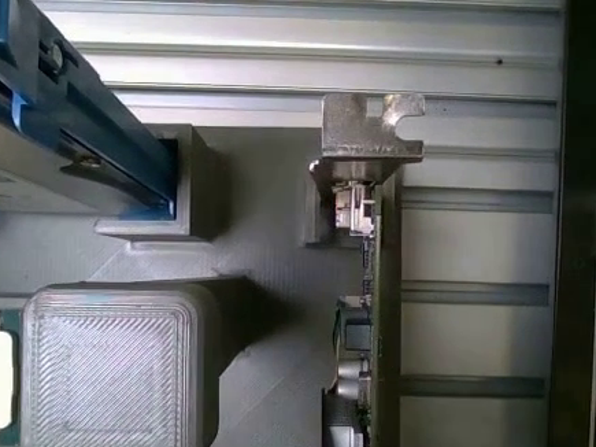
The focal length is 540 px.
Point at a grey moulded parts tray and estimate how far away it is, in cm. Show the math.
Pixel: (123, 359)
Edge pixels: (24, 371), (218, 376)
Span in the image = √((218 - 24)² + (376 - 371)²) = 194 px
Actual span ≈ 2.8 cm
Depth = focal length · actual span / span in the image = 540 · 2.8 / 194 = 7.8 cm
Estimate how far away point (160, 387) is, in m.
0.077
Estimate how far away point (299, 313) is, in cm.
21.7
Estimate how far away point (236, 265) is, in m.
0.218
